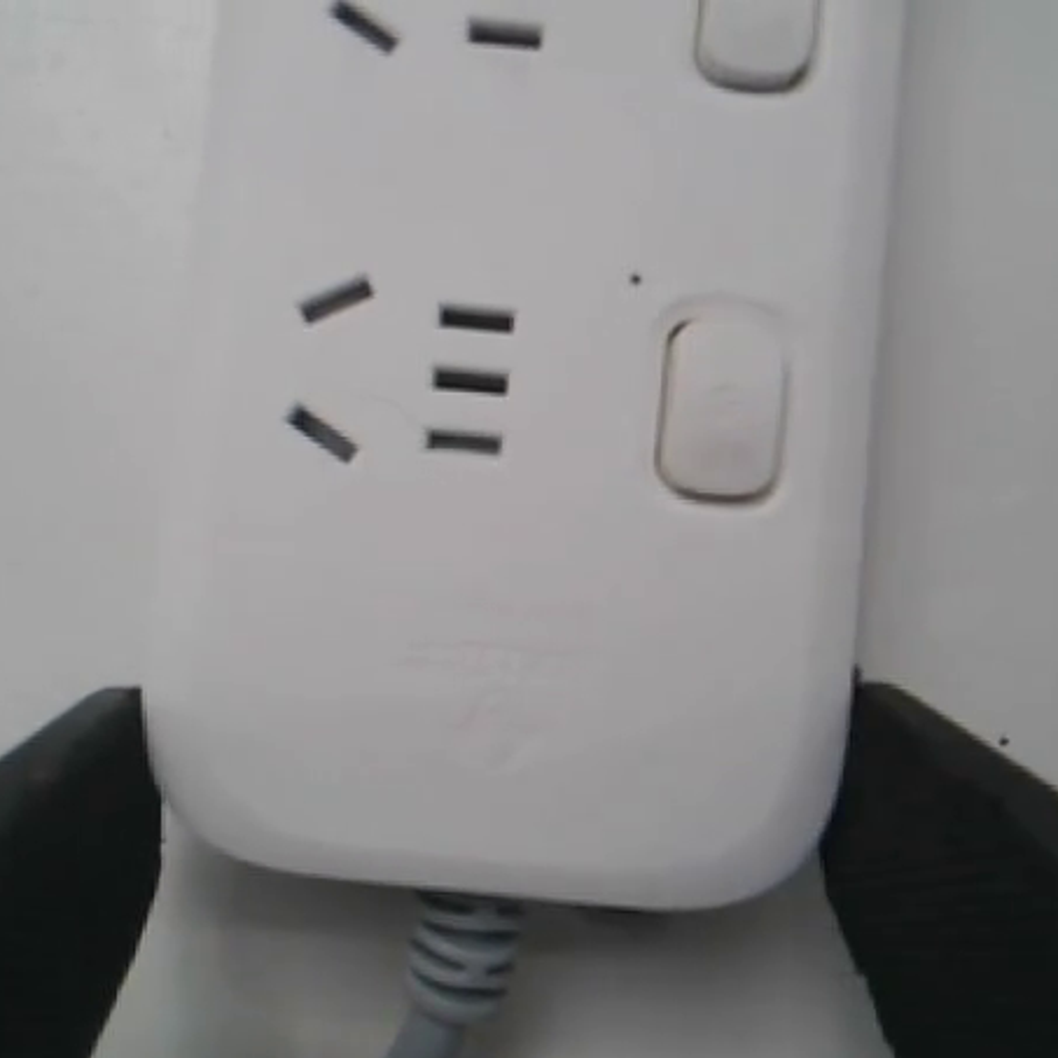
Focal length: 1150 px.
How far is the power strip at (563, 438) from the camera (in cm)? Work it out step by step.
True size: about 6.6 cm
Opposite edges: (204, 410), (867, 462)
Size in the image = sqrt((867 - 204)^2 + (462 - 410)^2) = 665 px
Distance = focal length * true size / size in the image = 1150 * 6.6 / 665 = 11.4 cm
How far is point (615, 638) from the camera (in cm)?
10.9
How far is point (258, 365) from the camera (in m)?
0.112
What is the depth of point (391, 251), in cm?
11.3
